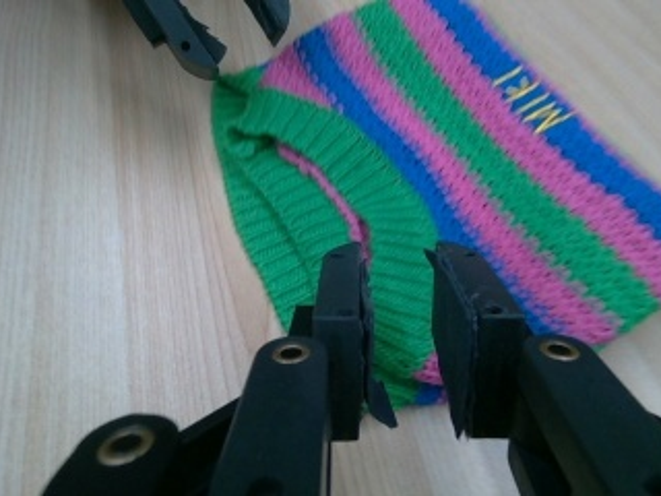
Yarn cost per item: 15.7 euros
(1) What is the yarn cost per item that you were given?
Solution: 15.7 euros
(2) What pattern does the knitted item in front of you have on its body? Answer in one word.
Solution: Stripes
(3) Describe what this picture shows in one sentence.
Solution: A black gripper is positioned over a pink, green and blue knitted item with yellow lettering, lying on a light wood-grain surface.
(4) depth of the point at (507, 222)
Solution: 161 millimeters
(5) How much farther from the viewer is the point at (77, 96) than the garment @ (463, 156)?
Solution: 28 millimeters
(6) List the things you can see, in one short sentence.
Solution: I can see a colourful knitted item, black gripper parts and a pale wood-grain surface.
